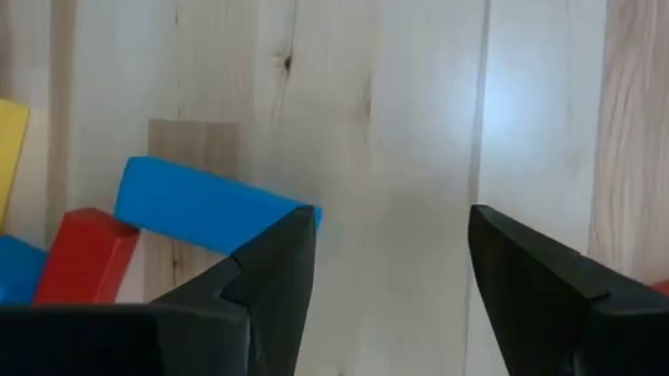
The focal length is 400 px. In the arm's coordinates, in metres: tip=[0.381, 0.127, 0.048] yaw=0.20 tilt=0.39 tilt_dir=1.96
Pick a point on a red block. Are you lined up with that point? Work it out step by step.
Red block: at (79, 260)
Spot straight below the gripper: (389, 206)
Offset right in the image ≈ -0.116 m
Offset up in the image ≈ -0.019 m
Image right, in the arm's axes = (cos(yaw), sin(yaw)) = (cos(0.20), sin(0.20)) = (0.980, 0.199)
Image up, in the arm's axes = (-sin(yaw), cos(yaw)) = (-0.199, 0.980)
Move = offset right × image right + offset up × image up = -0.116 × (0.980, 0.199) + (-0.019) × (-0.199, 0.980) = (-0.110, -0.042) m
New position = tip + move = (0.381, 0.127) + (-0.110, -0.042) = (0.271, 0.085) m
Length of the move = √((-0.110)² + (-0.042)²) = 0.118 m
Lined up (within 0.02 m)? 0.118 ≥ 0.02, so no
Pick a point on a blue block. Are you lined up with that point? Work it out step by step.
Blue block: at (204, 209)
Spot straight below the gripper: (389, 206)
Offset right in the image ≈ -0.067 m
Offset up in the image ≈ 0.000 m
Image right, in the arm's axes = (cos(yaw), sin(yaw)) = (cos(0.20), sin(0.20)) = (0.980, 0.199)
Image up, in the arm's axes = (-sin(yaw), cos(yaw)) = (-0.199, 0.980)
Move = offset right × image right + offset up × image up = -0.067 × (0.980, 0.199) + 0.000 × (-0.199, 0.980) = (-0.066, -0.013) m
New position = tip + move = (0.381, 0.127) + (-0.066, -0.013) = (0.315, 0.114) m
Length of the move = √((-0.066)² + (-0.013)²) = 0.067 m
Lined up (within 0.02 m)? 0.067 ≥ 0.02, so no
